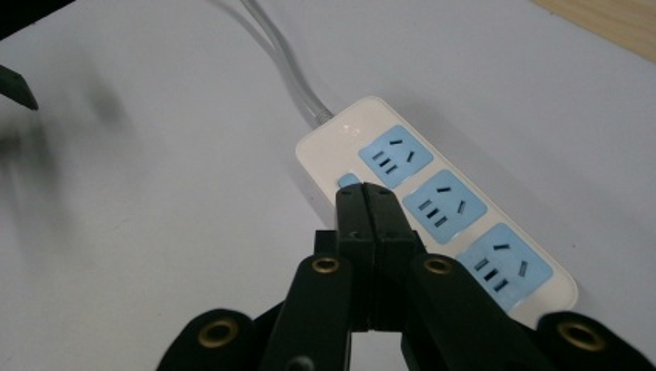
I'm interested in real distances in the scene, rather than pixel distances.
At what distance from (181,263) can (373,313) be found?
191 millimetres

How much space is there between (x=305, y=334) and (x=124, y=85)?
357 mm

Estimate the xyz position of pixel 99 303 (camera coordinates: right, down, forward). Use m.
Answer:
(-0.158, 0.082, 0.231)

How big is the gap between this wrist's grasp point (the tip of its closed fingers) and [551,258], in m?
0.12

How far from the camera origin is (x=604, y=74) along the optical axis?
9.27 inches

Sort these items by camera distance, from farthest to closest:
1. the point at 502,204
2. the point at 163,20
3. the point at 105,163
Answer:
the point at 163,20 → the point at 105,163 → the point at 502,204

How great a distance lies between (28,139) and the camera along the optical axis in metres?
0.32

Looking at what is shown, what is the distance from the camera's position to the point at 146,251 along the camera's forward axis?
0.795 feet

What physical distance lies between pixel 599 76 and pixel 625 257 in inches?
5.15

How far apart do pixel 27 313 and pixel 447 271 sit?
302mm

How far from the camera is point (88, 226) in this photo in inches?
10.30

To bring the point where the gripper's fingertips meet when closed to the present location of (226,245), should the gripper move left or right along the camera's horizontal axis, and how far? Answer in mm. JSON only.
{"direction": "left", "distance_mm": 78}

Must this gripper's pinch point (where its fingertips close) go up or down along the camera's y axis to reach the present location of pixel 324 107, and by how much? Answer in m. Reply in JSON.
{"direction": "up", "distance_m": 0.069}

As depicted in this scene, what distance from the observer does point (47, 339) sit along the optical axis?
227mm

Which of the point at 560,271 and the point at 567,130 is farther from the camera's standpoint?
the point at 567,130

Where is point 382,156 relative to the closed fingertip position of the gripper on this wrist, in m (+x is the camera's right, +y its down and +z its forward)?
(0.025, -0.024, 0.094)

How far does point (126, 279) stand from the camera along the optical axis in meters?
0.24

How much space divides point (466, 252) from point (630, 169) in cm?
12.5

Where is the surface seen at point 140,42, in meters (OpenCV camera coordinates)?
(-0.198, -0.151, 0.352)

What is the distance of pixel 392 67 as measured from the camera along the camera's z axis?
0.899 ft

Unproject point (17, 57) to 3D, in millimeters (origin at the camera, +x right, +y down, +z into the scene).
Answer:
(-351, -144, 379)

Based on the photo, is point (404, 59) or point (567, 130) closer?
point (567, 130)

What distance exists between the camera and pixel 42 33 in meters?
0.39

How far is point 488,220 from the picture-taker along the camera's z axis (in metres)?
0.18

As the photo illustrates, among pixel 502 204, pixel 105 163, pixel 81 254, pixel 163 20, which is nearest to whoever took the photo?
pixel 502 204

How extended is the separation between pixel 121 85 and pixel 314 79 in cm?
19.7
